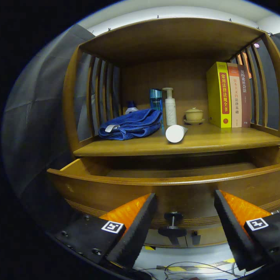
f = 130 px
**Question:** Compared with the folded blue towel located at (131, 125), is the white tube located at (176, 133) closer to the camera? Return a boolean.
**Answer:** True

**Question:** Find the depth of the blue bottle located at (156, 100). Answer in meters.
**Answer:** Close to 0.536 meters.

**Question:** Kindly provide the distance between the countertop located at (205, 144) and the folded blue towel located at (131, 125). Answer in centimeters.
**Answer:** Close to 22.8 centimeters.

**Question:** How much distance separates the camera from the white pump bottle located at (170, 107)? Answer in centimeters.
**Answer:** The white pump bottle located at (170, 107) sits about 54.3 centimeters away.

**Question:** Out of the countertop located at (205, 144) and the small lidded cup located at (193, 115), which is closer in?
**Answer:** The countertop is in front.

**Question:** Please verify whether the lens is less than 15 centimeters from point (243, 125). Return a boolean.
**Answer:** False

